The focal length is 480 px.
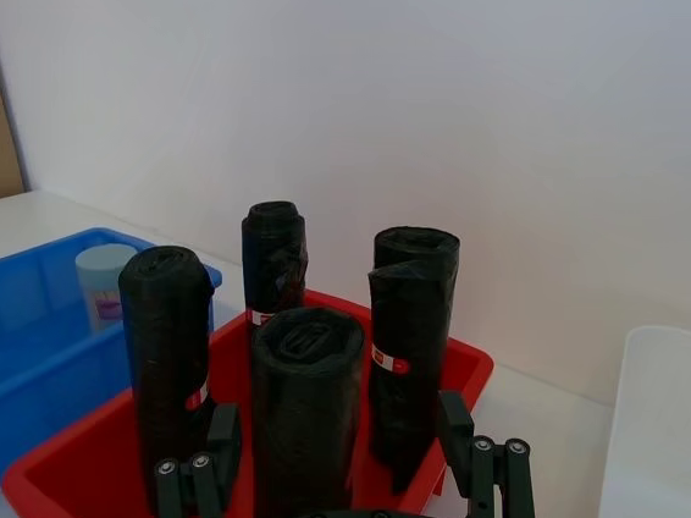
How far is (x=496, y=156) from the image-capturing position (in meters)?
0.38

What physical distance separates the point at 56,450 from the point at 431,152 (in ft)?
1.09

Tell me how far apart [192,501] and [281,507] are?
7.2cm

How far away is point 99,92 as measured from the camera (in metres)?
0.60

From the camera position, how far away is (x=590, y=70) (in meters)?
0.32

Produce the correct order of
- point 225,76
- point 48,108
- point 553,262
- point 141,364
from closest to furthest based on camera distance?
point 141,364
point 553,262
point 225,76
point 48,108

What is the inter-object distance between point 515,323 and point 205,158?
374mm

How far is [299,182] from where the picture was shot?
1.597 feet

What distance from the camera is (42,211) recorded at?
2.224 feet

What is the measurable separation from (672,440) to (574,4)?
28.3 centimetres

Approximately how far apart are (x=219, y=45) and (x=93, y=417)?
0.37 m

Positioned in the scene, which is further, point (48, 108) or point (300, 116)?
point (48, 108)

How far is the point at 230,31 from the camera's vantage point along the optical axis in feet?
1.52

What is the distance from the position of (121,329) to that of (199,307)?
14.5cm

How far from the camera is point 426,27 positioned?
36.9cm

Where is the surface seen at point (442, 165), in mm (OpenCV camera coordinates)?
(80, -77, 401)

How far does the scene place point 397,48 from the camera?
0.39 meters

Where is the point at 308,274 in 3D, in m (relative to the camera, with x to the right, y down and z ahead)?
(-0.041, 0.017, 0.529)

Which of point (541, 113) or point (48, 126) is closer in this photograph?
point (541, 113)

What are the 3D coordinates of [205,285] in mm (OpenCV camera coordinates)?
(-67, 13, 227)

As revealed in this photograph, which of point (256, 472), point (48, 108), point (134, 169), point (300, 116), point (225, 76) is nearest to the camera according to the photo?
point (256, 472)

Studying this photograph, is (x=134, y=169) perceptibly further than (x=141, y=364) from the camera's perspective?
Yes

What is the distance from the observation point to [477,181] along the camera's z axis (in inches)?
15.37
